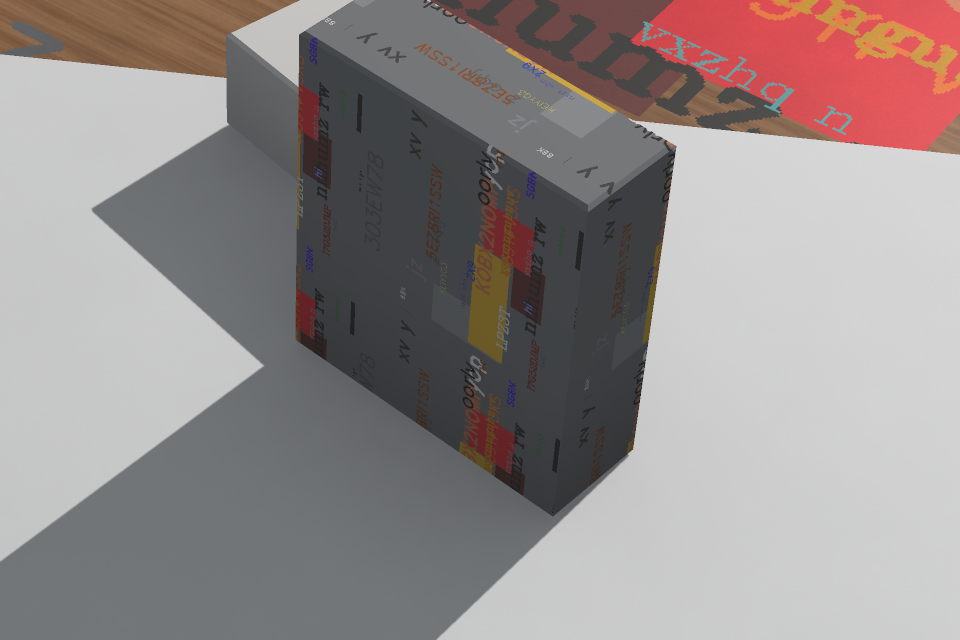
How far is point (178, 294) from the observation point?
575mm

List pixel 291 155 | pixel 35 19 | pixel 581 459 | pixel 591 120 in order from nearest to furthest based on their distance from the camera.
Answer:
1. pixel 591 120
2. pixel 581 459
3. pixel 291 155
4. pixel 35 19

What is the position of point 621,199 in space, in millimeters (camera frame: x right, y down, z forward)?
(26, -22, 485)

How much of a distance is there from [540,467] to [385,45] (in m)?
0.089

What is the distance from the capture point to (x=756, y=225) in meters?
0.602

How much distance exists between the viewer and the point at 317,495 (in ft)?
1.759

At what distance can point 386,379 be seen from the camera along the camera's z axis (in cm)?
55.0

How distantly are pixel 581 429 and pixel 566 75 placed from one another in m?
0.141

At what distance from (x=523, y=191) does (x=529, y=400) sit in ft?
0.167

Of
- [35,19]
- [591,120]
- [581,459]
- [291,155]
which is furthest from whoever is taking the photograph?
[35,19]

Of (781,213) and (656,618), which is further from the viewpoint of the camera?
(781,213)

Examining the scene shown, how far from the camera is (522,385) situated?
51.8 cm

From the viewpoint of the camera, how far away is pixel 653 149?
0.489 metres

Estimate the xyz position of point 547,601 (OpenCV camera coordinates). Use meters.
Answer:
(0.013, 0.055, 0.520)

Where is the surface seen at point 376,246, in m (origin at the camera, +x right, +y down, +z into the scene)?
(-0.020, -0.015, 0.528)

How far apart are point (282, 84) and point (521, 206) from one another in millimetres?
116

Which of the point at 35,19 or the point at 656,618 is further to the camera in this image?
the point at 35,19

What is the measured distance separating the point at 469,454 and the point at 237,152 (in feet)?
0.353

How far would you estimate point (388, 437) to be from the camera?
21.60 inches

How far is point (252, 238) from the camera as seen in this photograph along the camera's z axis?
0.589 metres

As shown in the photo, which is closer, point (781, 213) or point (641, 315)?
point (641, 315)

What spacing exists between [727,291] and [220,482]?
0.124 metres

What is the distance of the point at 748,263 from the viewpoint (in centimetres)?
59.3
